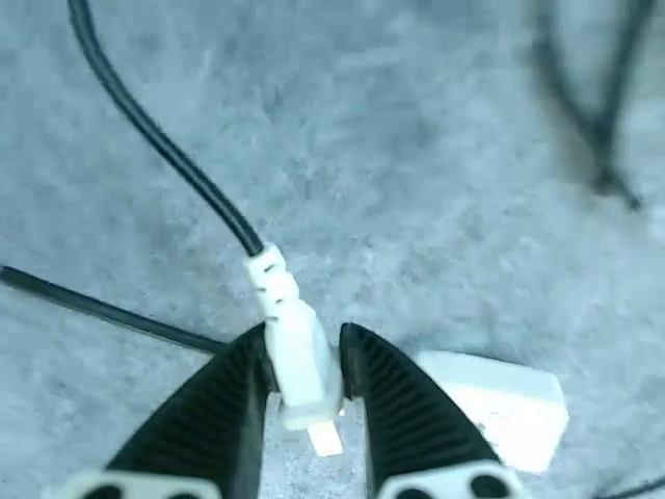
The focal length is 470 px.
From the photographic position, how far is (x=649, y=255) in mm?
143

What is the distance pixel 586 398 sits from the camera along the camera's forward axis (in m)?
0.171

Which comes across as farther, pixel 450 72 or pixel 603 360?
pixel 603 360

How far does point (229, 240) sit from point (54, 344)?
8.1 cm

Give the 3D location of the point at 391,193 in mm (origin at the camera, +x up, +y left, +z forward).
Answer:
(16, -14, 138)

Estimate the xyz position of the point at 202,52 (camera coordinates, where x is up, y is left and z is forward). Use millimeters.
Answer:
(51, 36, 122)

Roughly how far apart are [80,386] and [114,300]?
4.5 centimetres

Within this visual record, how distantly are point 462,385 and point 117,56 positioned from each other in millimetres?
139

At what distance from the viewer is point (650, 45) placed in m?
0.115

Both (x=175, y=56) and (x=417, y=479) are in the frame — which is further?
(x=175, y=56)

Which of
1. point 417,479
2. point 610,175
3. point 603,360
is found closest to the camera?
point 417,479

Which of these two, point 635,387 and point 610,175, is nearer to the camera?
point 610,175

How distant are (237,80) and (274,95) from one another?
0.010 metres

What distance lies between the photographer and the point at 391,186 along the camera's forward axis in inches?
5.38

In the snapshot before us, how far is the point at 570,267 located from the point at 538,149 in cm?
4.1

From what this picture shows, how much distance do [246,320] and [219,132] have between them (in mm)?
65

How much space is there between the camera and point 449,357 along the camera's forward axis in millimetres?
163

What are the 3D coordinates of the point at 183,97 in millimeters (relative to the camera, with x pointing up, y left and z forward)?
(41, 43, 128)

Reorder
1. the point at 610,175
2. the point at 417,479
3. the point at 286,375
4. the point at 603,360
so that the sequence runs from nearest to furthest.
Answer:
1. the point at 417,479
2. the point at 286,375
3. the point at 610,175
4. the point at 603,360

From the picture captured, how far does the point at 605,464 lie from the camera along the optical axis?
0.187 meters

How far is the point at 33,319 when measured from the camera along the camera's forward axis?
0.166m

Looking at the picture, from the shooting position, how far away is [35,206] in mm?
146

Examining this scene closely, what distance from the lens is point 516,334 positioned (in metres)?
0.160
